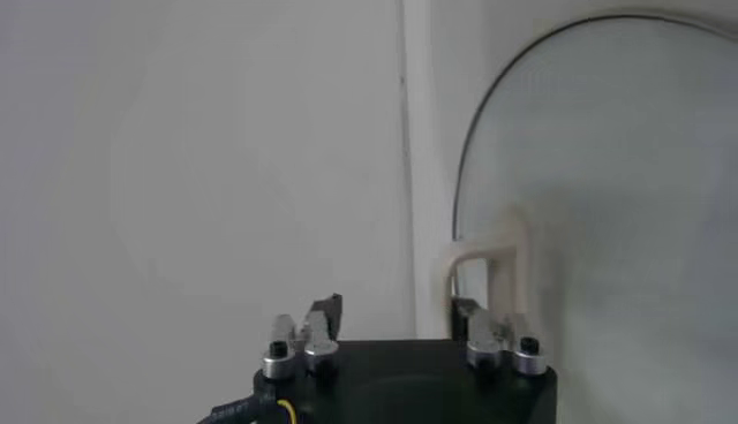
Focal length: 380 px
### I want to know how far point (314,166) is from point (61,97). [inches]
approximately 11.1 in

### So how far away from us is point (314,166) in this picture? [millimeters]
approximately 469 mm

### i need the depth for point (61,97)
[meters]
approximately 0.409 m

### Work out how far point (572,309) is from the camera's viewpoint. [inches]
approximately 7.7 in

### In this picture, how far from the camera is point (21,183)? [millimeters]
approximately 415 mm

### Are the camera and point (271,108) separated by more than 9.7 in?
yes

